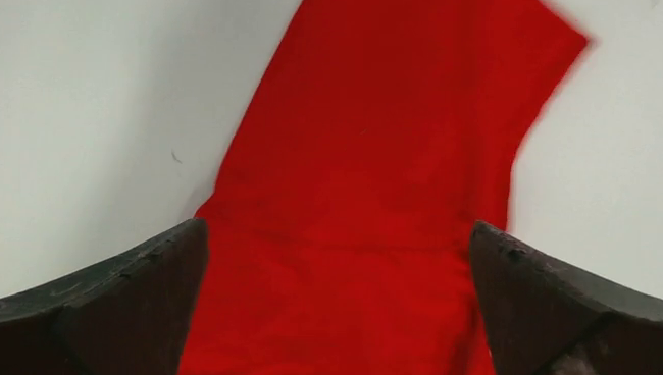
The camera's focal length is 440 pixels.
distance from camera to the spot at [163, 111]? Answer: Approx. 268mm.
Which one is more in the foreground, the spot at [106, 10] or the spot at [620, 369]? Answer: The spot at [620, 369].
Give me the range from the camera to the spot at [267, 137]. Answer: Approx. 269mm.
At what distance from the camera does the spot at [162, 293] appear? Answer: Approx. 114mm.
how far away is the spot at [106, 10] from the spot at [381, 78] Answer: Approx. 171mm.
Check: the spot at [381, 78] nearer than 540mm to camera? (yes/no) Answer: Yes.
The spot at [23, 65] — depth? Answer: Approx. 263mm.
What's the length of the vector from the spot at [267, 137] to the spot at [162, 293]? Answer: Approx. 166mm.
